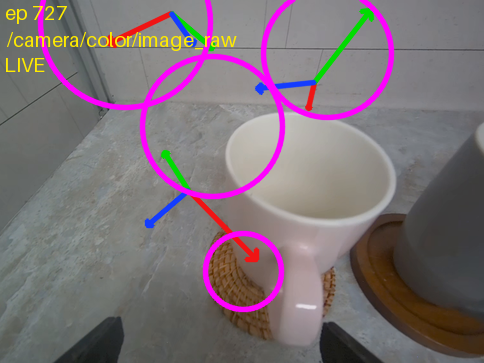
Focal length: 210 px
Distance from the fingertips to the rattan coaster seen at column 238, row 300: eight centimetres.
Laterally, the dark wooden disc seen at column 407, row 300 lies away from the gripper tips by fourteen centimetres to the right.
